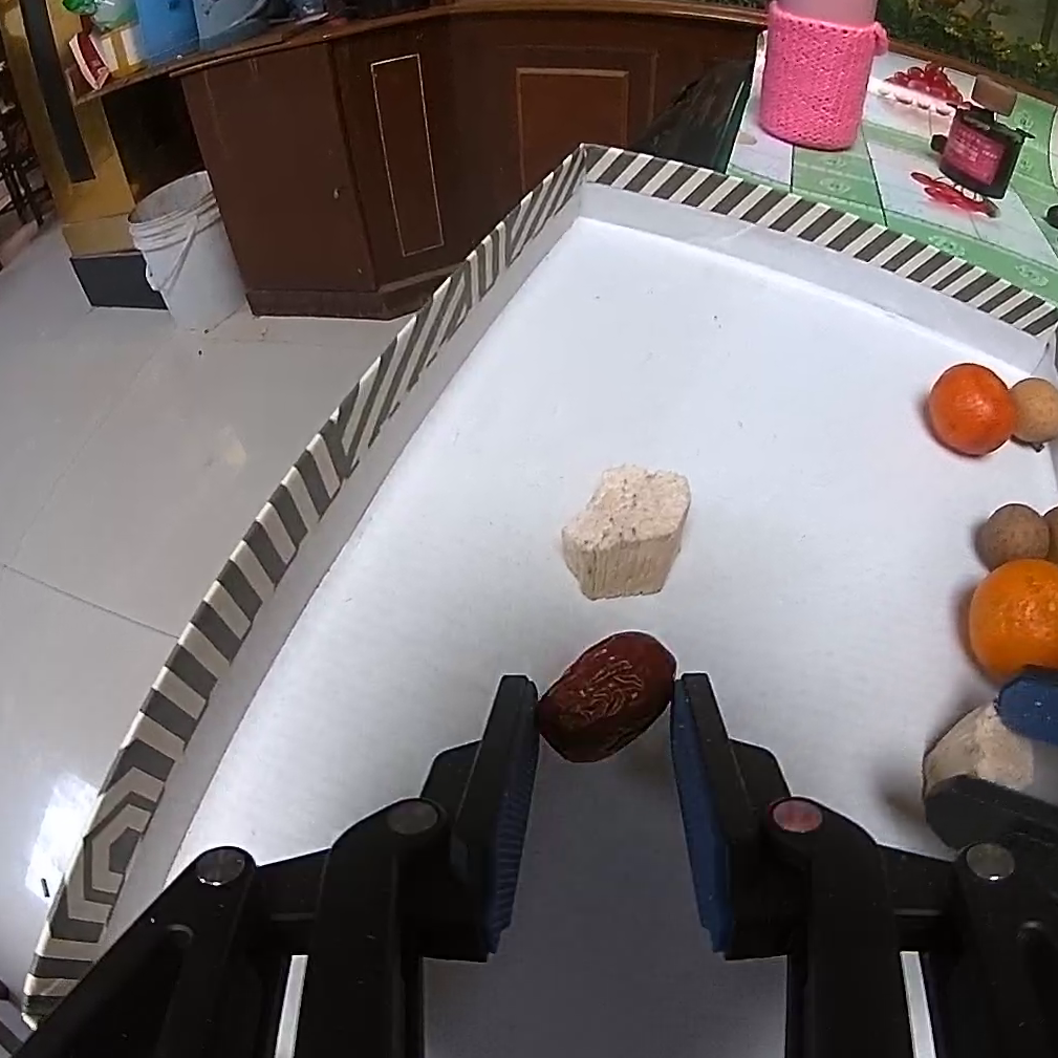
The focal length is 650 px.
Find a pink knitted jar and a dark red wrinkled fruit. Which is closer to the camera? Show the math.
Pink knitted jar: pixel (817, 69), depth ≈ 33.8 cm
Dark red wrinkled fruit: pixel (619, 685), depth ≈ 11.7 cm
Comparison: 11.7 < 33.8
Closer to the camera: dark red wrinkled fruit
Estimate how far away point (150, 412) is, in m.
1.286
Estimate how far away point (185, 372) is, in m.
1.371
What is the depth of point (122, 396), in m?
1.324
